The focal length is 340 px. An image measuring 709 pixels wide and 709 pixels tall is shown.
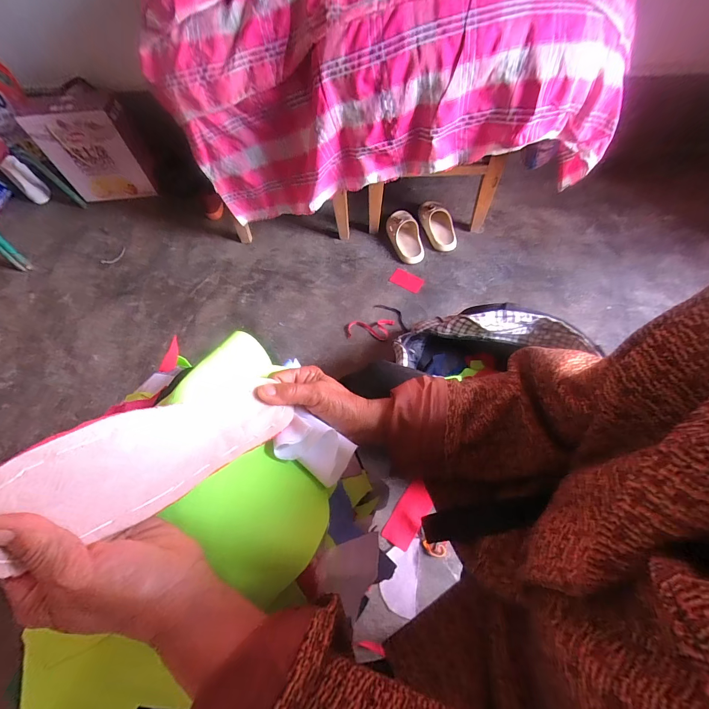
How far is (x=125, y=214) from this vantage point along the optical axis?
51.57 inches

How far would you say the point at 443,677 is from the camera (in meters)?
0.332

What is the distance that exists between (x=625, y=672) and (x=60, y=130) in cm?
163.6

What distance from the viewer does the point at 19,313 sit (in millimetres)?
1068

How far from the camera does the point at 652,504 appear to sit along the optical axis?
16.0 cm

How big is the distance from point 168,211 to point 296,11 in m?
0.918

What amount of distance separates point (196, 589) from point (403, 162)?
2.929 ft

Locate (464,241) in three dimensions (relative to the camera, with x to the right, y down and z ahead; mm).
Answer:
(365, -374, 1117)

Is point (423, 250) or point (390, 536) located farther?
point (423, 250)

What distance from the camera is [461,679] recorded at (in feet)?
1.075

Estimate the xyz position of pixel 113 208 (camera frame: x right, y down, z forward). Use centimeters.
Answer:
(-92.5, -56.1, 129.3)

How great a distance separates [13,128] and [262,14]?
113.9 cm

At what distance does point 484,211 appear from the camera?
106.6 centimetres

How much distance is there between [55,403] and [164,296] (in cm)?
41.4

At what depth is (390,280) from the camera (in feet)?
3.517

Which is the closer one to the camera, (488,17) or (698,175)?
(488,17)

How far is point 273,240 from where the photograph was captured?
3.840 ft

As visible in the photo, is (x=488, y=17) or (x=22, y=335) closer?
(x=488, y=17)

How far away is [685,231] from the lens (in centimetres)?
111.0

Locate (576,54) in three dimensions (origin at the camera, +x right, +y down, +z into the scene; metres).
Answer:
(0.422, -0.571, 0.640)

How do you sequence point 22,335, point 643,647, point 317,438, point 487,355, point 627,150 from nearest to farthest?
point 643,647 → point 317,438 → point 487,355 → point 22,335 → point 627,150

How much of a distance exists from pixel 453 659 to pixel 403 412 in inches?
9.95

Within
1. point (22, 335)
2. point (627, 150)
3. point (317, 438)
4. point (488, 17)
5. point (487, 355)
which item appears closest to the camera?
point (317, 438)
